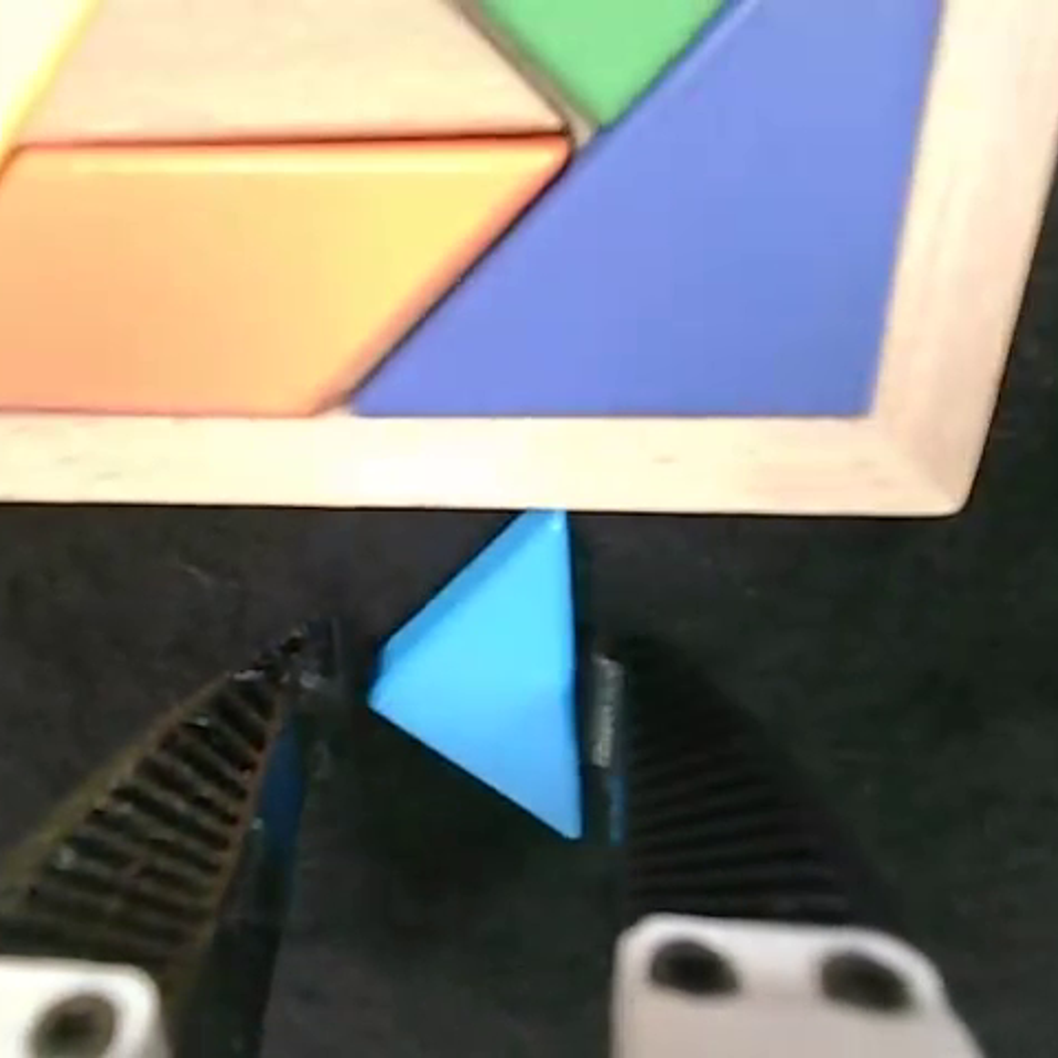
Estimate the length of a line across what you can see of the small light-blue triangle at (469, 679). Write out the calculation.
True size ≈ 2.6 cm
Edge pixels: (372, 684), (575, 674)
Apparent size = √((575 − 372)² + (684 − 674)²) = 203 px
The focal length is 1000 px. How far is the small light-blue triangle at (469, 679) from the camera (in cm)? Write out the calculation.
Depth = focal length × true size / apparent size = 1000 × 2.6 / 203 = 12.8 cm
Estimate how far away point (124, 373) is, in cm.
11.4
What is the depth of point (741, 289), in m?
0.101
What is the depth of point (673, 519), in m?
0.117
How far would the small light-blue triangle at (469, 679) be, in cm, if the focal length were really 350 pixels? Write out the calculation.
Depth = focal length × true size / apparent size = 350 × 2.6 / 203 = 4.5 cm
